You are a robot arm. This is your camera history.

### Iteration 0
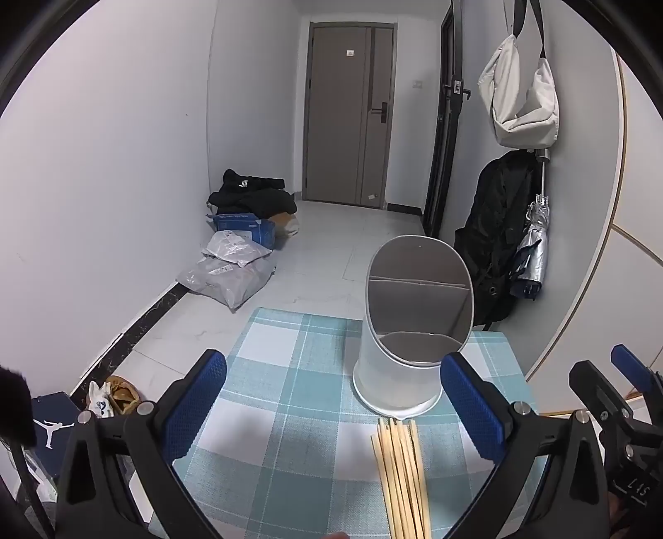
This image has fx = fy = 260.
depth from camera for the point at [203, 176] 1.112 m
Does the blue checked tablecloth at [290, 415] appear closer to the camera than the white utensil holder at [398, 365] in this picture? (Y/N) N

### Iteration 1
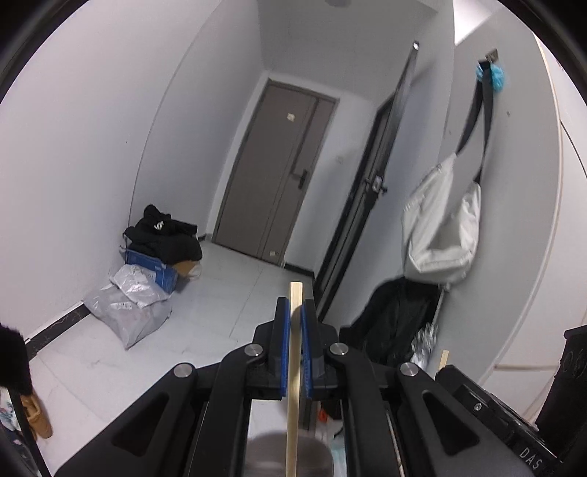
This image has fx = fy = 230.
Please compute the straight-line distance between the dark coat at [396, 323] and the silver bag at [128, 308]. 1.076 m
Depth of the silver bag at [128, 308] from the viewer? 0.832 m
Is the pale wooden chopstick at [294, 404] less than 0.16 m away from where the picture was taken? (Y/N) Y
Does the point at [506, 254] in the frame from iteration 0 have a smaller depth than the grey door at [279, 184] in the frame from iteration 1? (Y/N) Y
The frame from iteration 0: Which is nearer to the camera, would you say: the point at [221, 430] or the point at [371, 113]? The point at [221, 430]
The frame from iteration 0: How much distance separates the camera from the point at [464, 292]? 0.236 m
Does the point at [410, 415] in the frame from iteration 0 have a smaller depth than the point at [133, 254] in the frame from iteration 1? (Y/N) Y
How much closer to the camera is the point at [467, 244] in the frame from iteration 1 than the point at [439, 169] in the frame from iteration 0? 1.507 m
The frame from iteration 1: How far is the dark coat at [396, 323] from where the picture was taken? 0.443 m
